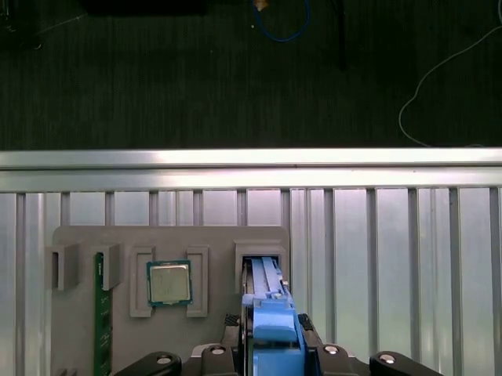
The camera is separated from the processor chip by 0.258 m.
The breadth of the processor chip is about 0.036 m.
